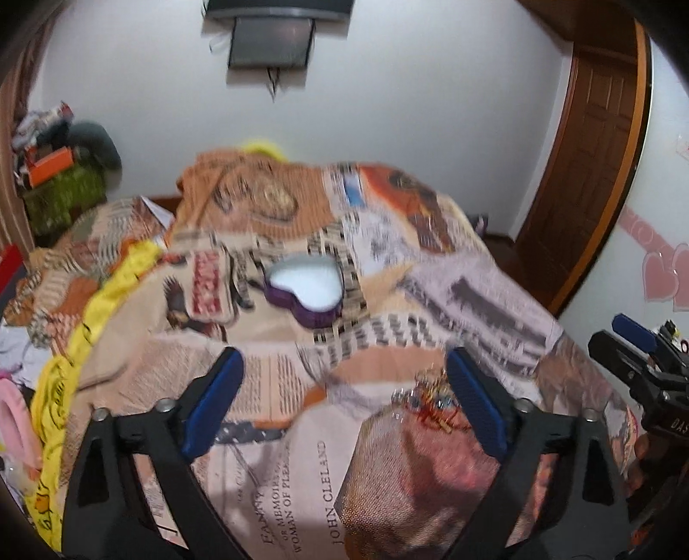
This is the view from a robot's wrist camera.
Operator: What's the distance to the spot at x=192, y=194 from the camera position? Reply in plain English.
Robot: The spot at x=192, y=194 sits 52 cm from the camera.
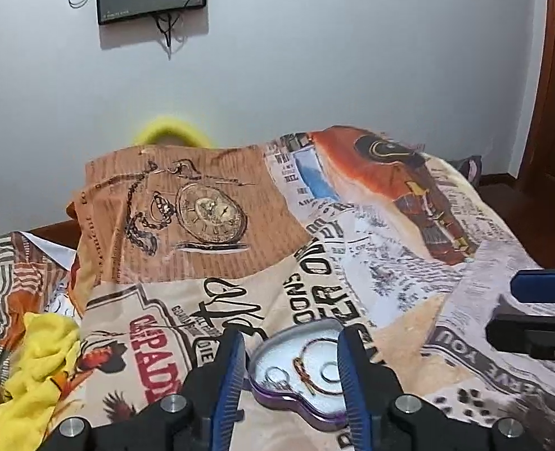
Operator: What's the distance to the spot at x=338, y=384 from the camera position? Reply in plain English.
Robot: The spot at x=338, y=384 sits 26 cm from the camera.
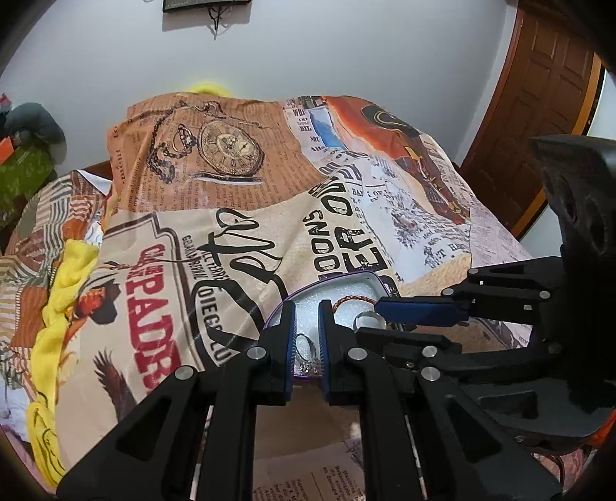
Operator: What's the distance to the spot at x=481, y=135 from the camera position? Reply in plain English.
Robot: The spot at x=481, y=135 sits 141 cm from the camera.
